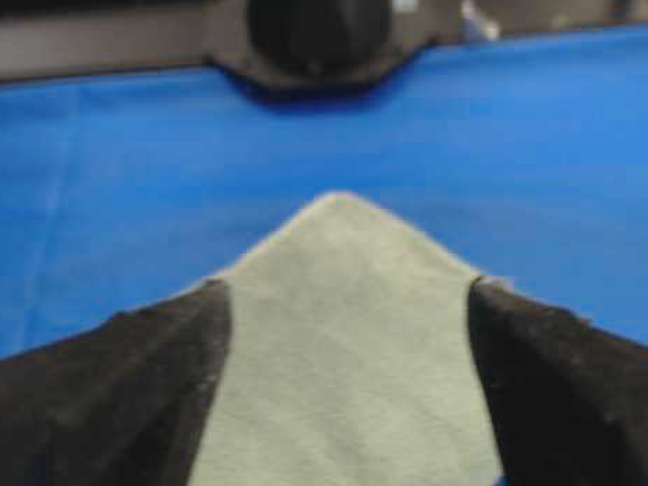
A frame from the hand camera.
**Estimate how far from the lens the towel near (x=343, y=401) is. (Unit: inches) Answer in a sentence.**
It's 17.5 inches away.

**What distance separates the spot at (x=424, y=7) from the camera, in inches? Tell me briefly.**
Depth: 30.5 inches.

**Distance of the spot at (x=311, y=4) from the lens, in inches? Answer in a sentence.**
It's about 27.2 inches away.

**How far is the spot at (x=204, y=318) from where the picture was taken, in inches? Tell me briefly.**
Maybe 5.7 inches.

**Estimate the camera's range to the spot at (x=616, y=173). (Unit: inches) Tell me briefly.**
Close to 24.7 inches.

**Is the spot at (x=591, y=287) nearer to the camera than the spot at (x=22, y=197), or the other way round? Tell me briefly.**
The spot at (x=591, y=287), by the look of it.

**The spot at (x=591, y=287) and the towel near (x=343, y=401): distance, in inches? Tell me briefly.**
~7.9 inches

